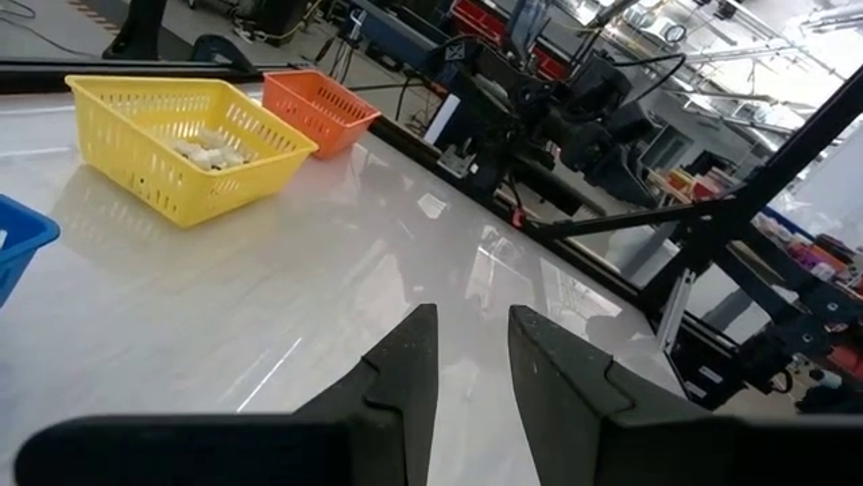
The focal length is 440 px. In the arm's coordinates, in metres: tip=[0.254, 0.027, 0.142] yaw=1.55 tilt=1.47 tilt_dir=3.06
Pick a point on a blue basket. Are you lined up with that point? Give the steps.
Blue basket: pixel (31, 230)
Spot straight below the gripper: below the picture
Gap right in the picture ≈ -0.147 m
Gap up in the picture ≈ 0.072 m
Picture right, in the arm's axes = (cos(yaw), sin(yaw)) = (cos(1.55), sin(1.55)) = (0.021, 1.000)
Picture up, in the arm's axes = (-sin(yaw), cos(yaw)) = (-1.000, 0.021)
Move = gap right × picture right + gap up × picture up = -0.147 × (0.021, 1.000) + 0.072 × (-1.000, 0.021) = (-0.075, -0.145) m
Goal = tip + move = (0.254, 0.027) + (-0.075, -0.145) = (0.179, -0.118) m
Distance to move = √((-0.075)² + (-0.145)²) = 0.163 m
Lined up (within 0.02 m)? 0.163 ≥ 0.02, so no
